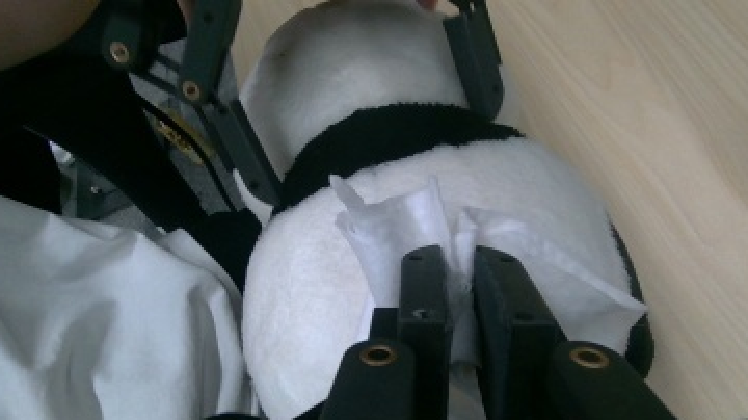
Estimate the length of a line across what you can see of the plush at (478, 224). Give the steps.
Actual span ≈ 12.0 cm
Edges: (263, 226), (608, 223)
Span in pixels = √((608 − 263)² + (226 − 223)²) = 345 px
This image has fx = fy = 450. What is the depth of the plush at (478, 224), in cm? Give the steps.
Distance = focal length × actual span ÷ span in pixels = 450 × 12.0 ÷ 345 = 15.7 cm
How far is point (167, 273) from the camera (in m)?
0.35
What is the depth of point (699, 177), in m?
0.24
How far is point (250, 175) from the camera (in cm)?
16.7
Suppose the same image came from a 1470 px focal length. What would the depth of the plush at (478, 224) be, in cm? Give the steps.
Distance = focal length × actual span ÷ span in pixels = 1470 × 12.0 ÷ 345 = 51.1 cm
